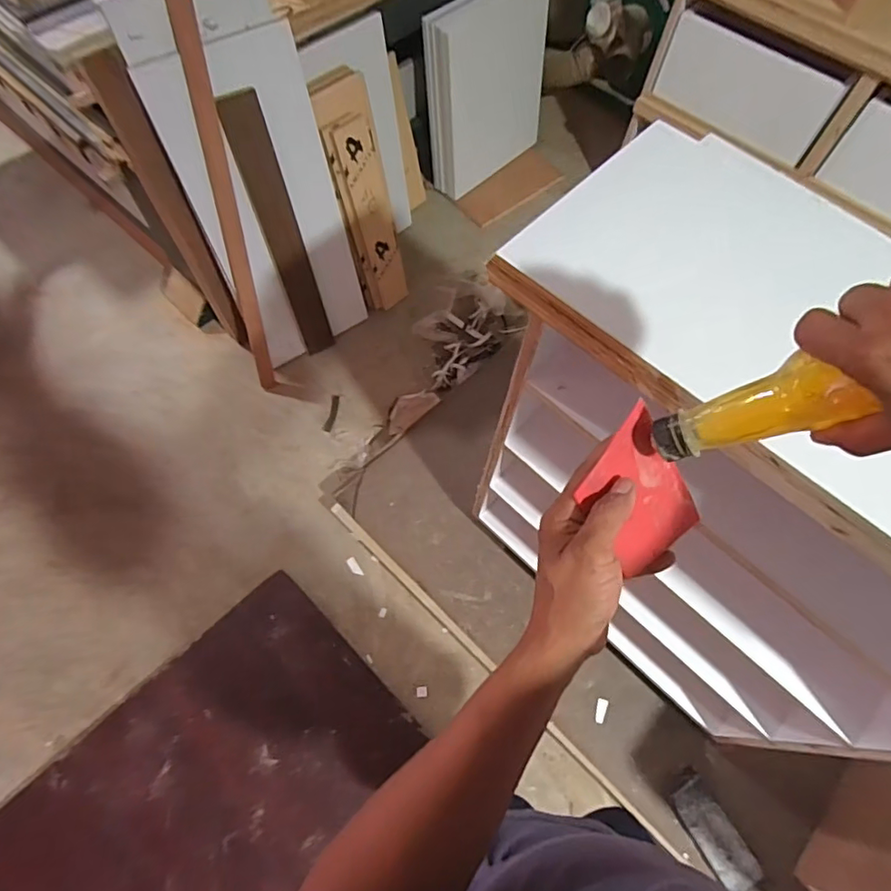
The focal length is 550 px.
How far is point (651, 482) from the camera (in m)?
0.376
